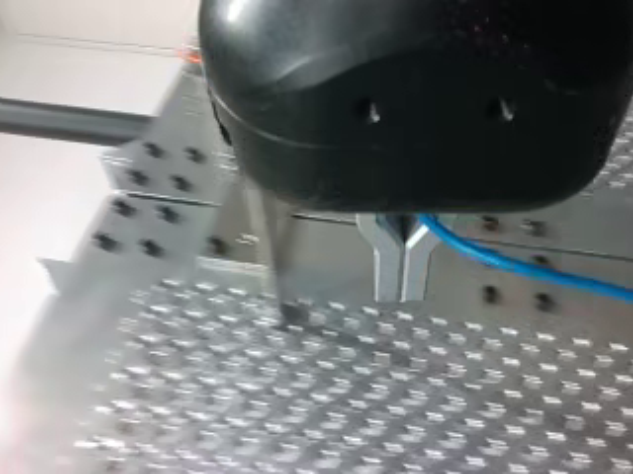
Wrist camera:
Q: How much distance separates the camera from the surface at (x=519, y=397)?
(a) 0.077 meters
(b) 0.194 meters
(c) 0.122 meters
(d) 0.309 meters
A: d
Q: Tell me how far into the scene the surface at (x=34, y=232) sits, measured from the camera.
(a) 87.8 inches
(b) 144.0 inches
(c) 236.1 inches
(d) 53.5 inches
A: d
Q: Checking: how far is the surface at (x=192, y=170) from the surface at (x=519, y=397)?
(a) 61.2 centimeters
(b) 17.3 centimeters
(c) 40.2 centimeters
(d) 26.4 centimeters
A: d
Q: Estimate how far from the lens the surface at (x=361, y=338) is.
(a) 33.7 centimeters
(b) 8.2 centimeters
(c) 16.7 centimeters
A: a
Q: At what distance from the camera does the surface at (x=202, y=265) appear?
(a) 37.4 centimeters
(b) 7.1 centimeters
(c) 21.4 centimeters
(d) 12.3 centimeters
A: a
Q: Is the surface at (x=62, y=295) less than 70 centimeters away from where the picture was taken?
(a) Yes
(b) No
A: a
